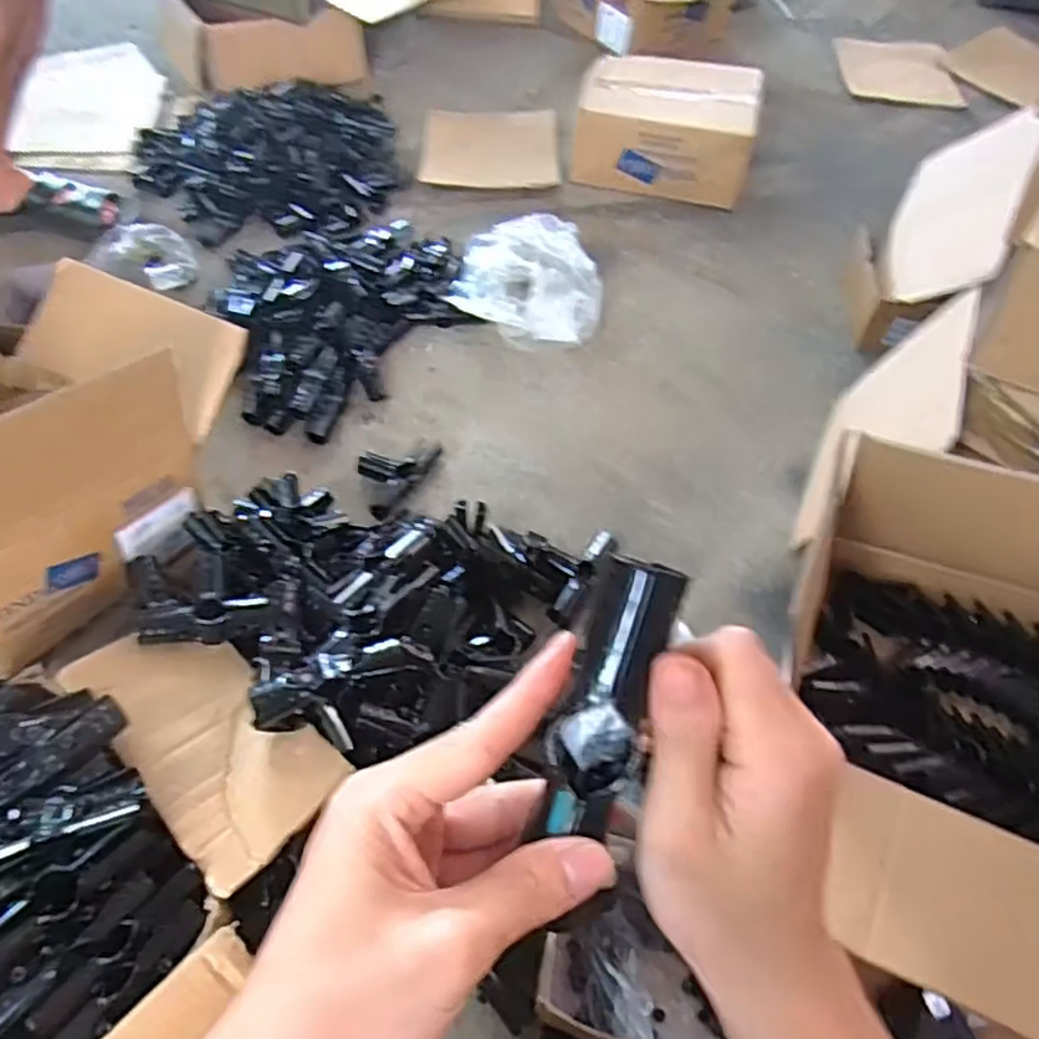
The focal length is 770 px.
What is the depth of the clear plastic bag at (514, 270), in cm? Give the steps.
Edge pixels: (444, 297), (603, 296)
Physical size ≈ 25.4 cm
Size in pixels = sqrt((603 - 444)^2 + (297 - 296)^2) = 159 px
Depth = focal length * physical size / size in pixels = 770 * 25.4 / 159 = 123.0 cm
